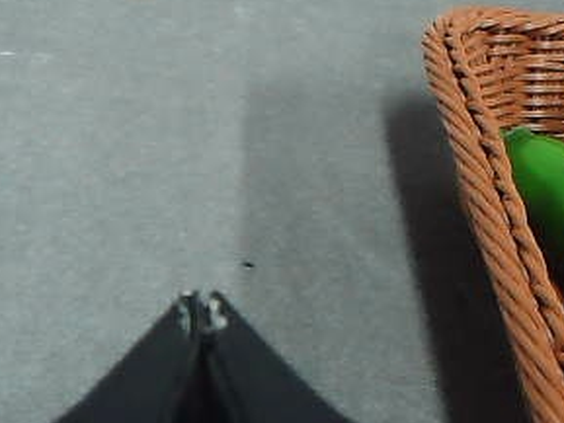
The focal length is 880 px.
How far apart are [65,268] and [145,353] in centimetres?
19.4

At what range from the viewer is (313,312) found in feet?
0.98

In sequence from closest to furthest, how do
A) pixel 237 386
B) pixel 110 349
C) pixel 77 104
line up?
pixel 237 386 → pixel 110 349 → pixel 77 104

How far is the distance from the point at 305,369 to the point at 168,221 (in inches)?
3.07

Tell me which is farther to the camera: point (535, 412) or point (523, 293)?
point (523, 293)

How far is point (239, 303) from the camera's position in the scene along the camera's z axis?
0.30 meters

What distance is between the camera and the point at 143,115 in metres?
0.37

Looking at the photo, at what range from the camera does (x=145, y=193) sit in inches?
13.07

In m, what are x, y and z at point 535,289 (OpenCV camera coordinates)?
(0.065, 0.020, 0.237)

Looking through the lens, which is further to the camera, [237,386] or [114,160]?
[114,160]

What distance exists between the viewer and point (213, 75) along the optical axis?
1.331ft

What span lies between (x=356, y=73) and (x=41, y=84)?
150 mm

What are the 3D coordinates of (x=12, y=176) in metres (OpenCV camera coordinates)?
(-0.101, -0.013, 0.327)

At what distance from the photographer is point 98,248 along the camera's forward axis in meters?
0.30

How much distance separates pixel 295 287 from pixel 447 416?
6.4 cm

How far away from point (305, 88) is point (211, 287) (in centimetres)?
14.0

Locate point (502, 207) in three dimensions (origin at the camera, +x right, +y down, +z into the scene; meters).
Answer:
(0.061, -0.001, 0.256)

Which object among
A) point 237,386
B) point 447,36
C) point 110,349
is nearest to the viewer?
point 237,386

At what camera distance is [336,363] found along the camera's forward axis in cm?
28.5

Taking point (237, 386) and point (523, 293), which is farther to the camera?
point (523, 293)

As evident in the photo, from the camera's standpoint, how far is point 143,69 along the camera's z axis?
1.309ft

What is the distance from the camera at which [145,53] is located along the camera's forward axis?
1.345 ft

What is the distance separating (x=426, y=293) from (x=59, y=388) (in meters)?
0.13
